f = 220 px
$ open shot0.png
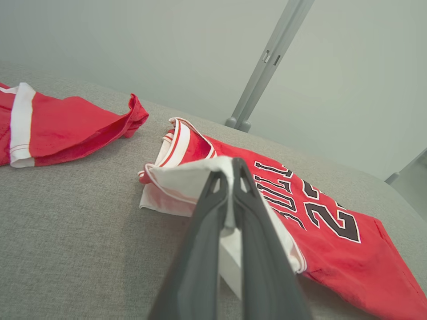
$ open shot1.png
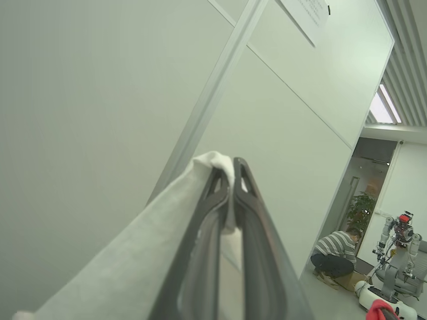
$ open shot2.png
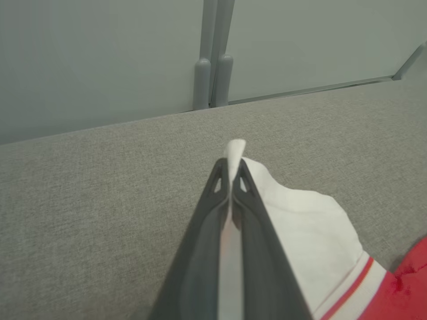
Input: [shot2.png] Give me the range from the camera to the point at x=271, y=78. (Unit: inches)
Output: Its depth is about 23.0 inches.
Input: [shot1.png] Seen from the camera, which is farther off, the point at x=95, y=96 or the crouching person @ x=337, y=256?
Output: the crouching person @ x=337, y=256
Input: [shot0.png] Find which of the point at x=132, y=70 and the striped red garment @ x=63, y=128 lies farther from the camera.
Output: The point at x=132, y=70 is further away.
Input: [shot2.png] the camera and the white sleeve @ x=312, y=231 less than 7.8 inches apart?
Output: Yes.
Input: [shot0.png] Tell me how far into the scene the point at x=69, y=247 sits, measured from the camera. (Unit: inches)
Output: About 7.3 inches.
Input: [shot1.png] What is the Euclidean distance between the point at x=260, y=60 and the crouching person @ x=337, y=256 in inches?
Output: Looks like 105.7 inches.
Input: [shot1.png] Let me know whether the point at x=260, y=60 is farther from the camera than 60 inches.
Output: No.
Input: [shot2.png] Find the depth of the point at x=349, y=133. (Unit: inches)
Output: Maybe 8.8 inches.
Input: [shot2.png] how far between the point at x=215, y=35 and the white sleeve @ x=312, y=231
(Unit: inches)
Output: It comes to 16.1 inches.
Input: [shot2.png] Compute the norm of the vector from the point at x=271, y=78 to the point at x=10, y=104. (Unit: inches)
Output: Somewhere around 22.3 inches.
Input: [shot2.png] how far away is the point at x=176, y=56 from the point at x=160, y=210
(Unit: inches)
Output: Roughly 14.7 inches in a straight line.
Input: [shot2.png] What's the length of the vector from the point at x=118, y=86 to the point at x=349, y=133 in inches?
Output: About 16.1 inches, straight-line.
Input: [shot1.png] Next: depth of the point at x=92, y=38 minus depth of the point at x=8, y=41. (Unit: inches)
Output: About 2.7 inches further away.
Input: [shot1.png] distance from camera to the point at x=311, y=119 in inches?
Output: Approximately 34.7 inches.
